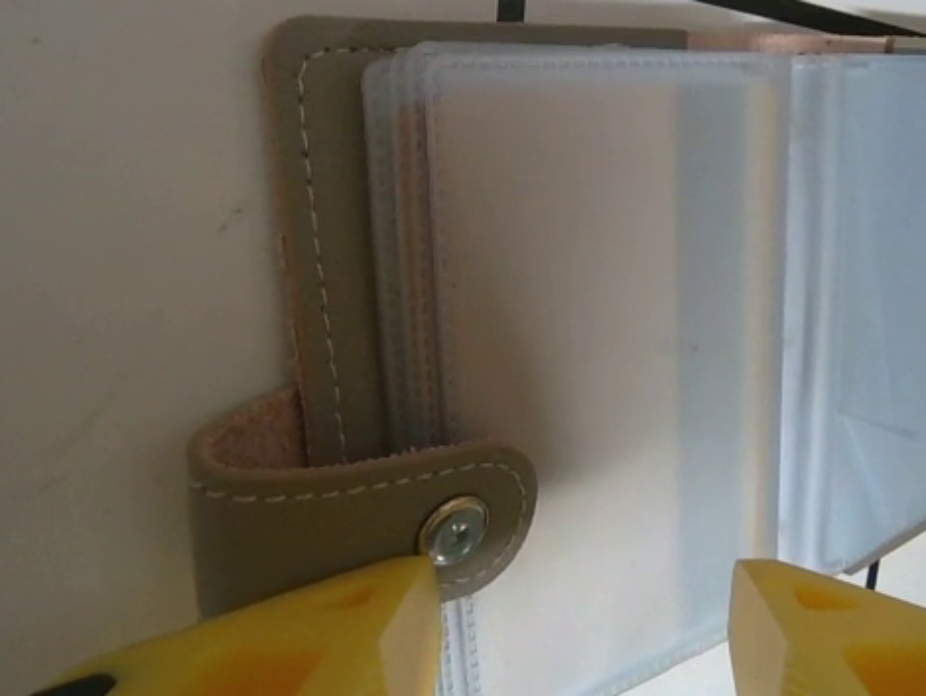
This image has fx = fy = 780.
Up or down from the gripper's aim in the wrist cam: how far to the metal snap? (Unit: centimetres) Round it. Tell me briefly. Around 1 centimetre up, I think.
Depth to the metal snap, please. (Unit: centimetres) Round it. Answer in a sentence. It's roughly 9 centimetres from the lens.
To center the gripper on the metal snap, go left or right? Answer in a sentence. I'd say left.
